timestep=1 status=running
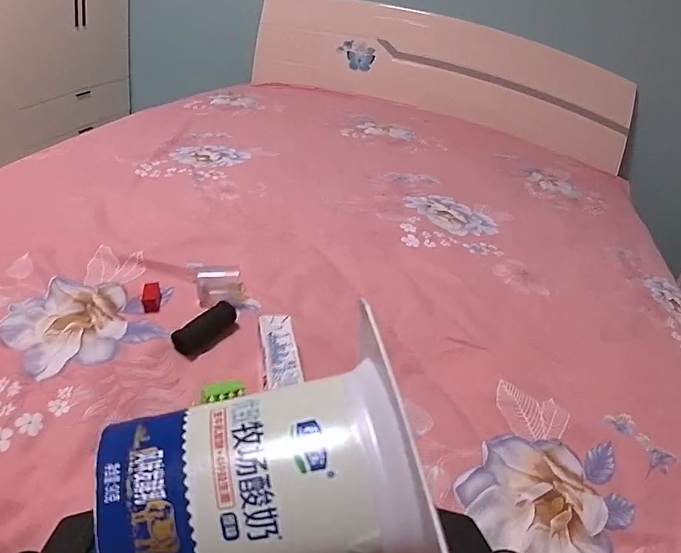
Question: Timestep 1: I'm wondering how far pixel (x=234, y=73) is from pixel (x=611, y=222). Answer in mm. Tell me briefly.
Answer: Roughly 1920 mm.

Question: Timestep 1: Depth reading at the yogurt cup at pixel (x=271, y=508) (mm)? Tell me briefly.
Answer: The yogurt cup at pixel (x=271, y=508) sits about 71 mm away.

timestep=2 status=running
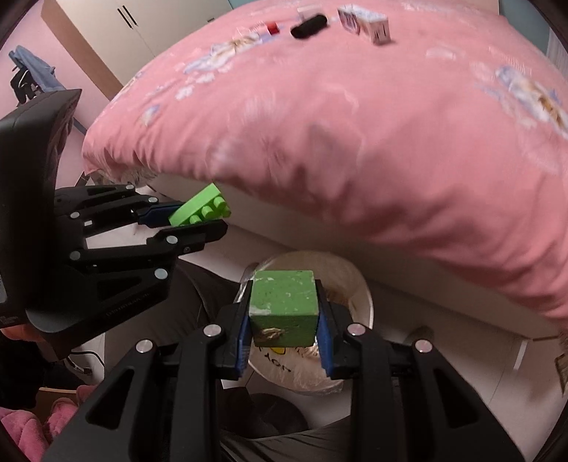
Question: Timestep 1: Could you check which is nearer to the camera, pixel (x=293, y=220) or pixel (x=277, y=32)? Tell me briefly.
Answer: Closer: pixel (x=293, y=220)

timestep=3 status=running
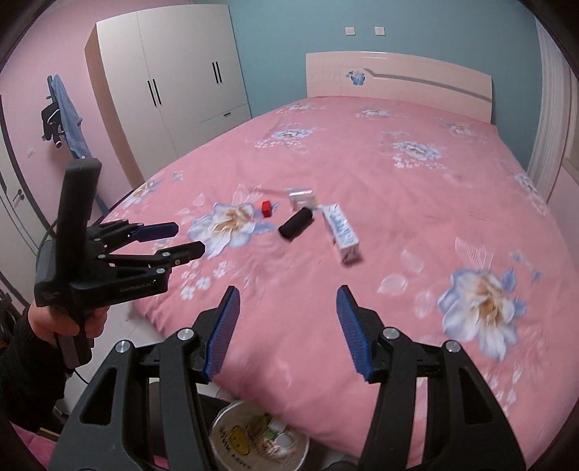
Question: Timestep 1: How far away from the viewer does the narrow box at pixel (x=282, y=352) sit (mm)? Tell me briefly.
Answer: Estimated at 492 mm.

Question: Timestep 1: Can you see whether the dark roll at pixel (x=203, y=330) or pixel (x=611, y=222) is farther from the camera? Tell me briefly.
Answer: Pixel (x=611, y=222), I'd say.

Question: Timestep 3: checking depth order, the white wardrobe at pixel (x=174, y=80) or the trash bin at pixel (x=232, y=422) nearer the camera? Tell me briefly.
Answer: The trash bin is in front.

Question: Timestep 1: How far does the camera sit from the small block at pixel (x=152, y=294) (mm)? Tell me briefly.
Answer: Approximately 574 mm.

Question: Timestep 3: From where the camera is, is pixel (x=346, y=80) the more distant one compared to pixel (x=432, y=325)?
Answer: Yes.

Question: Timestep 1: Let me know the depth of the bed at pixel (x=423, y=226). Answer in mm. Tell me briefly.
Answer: 938 mm, roughly.

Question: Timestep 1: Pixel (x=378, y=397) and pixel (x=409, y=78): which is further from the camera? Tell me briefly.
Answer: That's pixel (x=409, y=78).

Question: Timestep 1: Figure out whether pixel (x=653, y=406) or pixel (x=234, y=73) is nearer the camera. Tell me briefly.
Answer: Pixel (x=653, y=406) is closest.

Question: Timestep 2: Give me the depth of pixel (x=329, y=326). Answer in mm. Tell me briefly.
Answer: Roughly 82 mm from the viewpoint.

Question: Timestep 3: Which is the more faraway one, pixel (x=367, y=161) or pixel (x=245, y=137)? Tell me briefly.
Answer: Pixel (x=245, y=137) is more distant.

